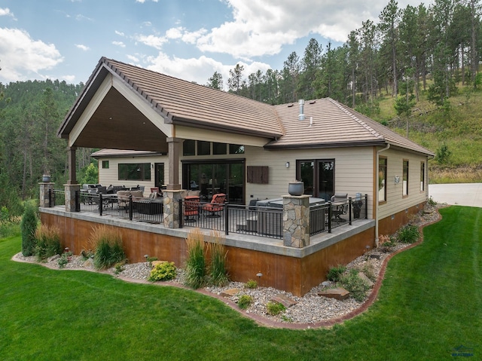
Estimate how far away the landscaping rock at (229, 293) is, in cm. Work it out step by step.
Edge pixels: (219, 295), (239, 290)
Real span ≈ 41.6 cm
Apparent span = √((239 − 219)² + (295 − 290)²) = 21 px
Focal length ≈ 300 px
Distance from the camera = focal length × real span / apparent span = 300 × 41.6 / 21 = 594.3 cm
